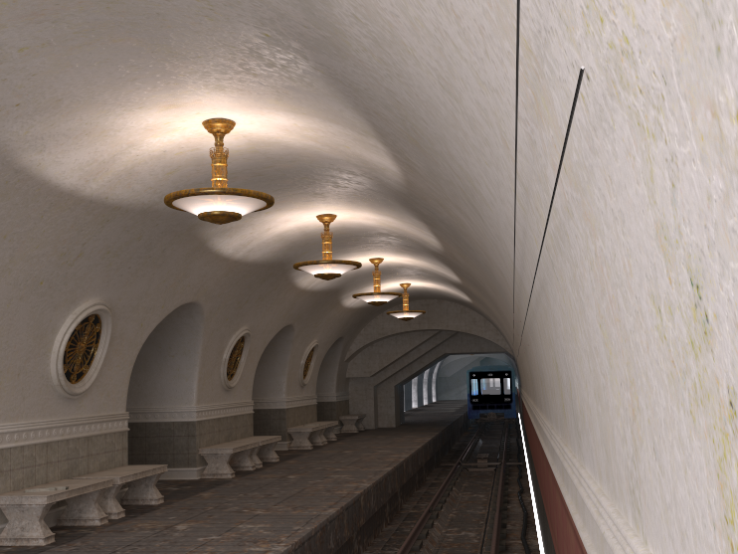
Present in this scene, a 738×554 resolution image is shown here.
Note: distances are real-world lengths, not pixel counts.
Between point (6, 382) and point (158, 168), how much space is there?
2779mm

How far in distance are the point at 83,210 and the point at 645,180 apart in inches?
342

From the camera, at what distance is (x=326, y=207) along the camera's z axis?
1242 cm

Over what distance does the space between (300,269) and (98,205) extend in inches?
162

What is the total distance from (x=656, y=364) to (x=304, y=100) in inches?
242

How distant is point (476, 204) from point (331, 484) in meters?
8.54

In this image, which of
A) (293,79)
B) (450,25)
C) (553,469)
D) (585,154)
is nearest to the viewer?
(585,154)

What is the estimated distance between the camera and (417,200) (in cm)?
958

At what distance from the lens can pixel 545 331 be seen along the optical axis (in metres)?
4.50

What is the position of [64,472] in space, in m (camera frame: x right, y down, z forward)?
(-3.63, 2.34, 10.50)

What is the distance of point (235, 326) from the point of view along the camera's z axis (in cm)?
1606

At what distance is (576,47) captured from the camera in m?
1.29

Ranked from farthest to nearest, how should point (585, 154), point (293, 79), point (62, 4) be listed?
point (293, 79) → point (62, 4) → point (585, 154)

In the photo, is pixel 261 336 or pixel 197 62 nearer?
pixel 197 62

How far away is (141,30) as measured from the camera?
20.1 feet

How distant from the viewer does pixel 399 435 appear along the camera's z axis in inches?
984

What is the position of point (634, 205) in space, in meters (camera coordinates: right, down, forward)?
(0.36, -0.10, 1.21)

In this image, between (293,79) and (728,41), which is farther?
(293,79)

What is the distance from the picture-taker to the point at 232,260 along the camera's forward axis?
13587mm

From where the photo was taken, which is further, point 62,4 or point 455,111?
point 62,4

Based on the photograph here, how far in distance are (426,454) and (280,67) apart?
16.5 m

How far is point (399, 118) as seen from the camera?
5.83m

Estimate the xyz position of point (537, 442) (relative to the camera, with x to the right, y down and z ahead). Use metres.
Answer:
(1.96, 1.92, 10.15)
